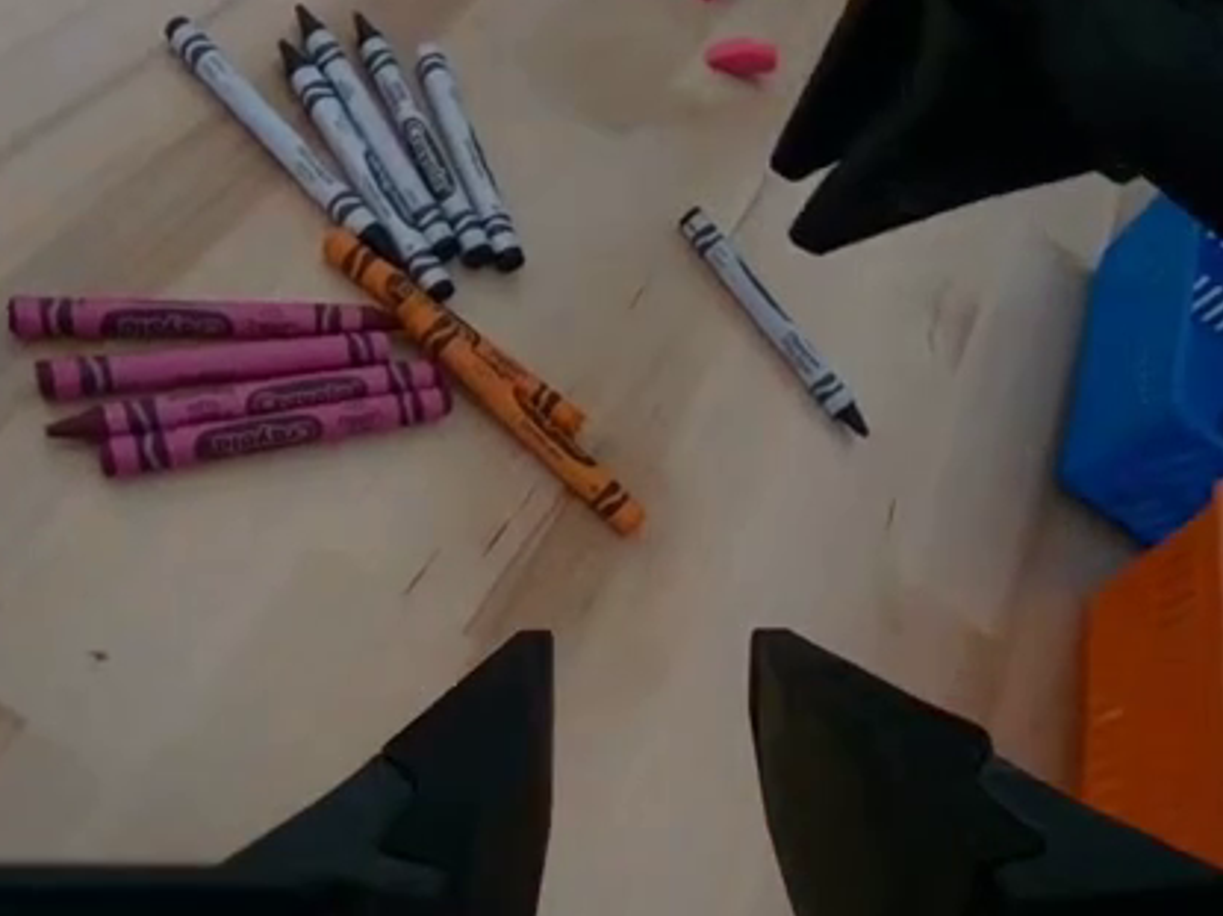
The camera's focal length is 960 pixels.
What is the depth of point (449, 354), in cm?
24.5
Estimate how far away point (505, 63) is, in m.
0.311
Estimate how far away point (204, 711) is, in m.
0.198
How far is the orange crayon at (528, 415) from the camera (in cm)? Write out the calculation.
Real size ≈ 11.1 cm
Endpoints: (334, 232), (642, 524)
Apparent size = √((642 - 334)² + (524 - 232)²) = 424 px
Distance from the camera = focal length · real size / apparent size = 960 · 11.1 / 424 = 25.1 cm
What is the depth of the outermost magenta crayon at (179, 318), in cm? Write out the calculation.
Real size ≈ 8.6 cm
Endpoints: (10, 318), (393, 318)
Apparent size = 393 - 10 = 383 px
Distance from the camera = focal length · real size / apparent size = 960 · 8.6 / 383 = 21.6 cm
